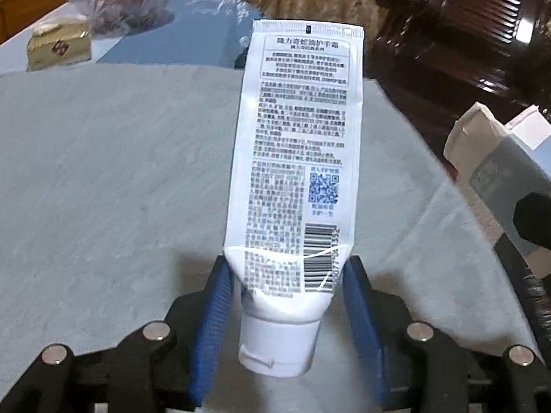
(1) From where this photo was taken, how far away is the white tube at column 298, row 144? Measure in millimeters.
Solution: 125
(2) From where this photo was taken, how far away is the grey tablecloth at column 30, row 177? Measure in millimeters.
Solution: 284
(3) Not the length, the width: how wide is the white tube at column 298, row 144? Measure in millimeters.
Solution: 45
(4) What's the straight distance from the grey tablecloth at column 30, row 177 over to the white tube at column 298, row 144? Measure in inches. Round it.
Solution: 12
